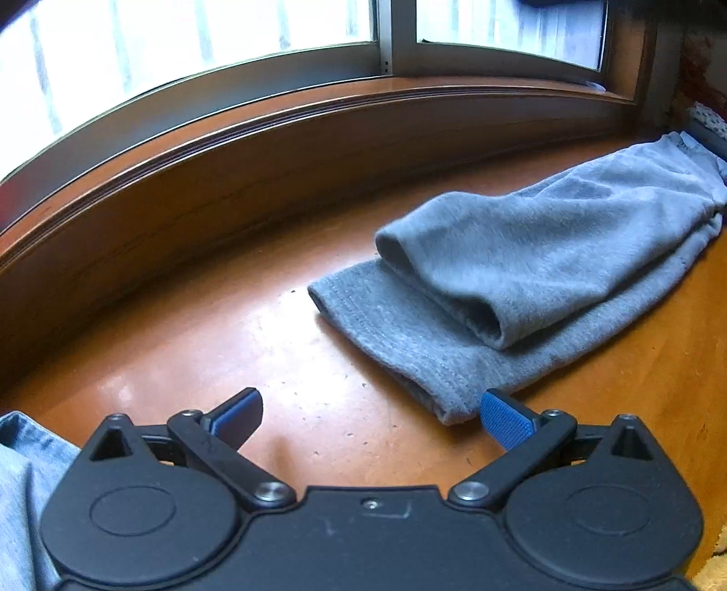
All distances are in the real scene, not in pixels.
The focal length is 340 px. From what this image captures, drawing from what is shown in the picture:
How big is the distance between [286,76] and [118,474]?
387mm

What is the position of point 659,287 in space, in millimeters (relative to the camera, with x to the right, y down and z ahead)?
(224, -21, 197)

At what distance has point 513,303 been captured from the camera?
0.15 metres

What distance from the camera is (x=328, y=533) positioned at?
0.160ft

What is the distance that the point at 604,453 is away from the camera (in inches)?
2.53

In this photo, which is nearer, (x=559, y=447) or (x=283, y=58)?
(x=559, y=447)

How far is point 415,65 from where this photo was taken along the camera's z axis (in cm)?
34.2

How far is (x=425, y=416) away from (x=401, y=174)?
250mm

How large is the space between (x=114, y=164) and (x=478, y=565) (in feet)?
1.08

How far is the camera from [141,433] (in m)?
0.08

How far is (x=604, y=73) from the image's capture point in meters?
0.56

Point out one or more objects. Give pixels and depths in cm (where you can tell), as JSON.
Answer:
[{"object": "bright window", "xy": [181, 41]}, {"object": "folded grey garment", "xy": [522, 282], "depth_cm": 16.9}, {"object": "stepped wooden window sill", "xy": [255, 136]}]

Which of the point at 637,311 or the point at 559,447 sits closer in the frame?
the point at 559,447

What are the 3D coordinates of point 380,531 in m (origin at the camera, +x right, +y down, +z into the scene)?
(0.001, 0.037, 0.050)

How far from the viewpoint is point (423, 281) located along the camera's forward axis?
0.18 m

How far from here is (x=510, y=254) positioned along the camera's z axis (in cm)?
18.5

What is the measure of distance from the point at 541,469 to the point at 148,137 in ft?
1.28
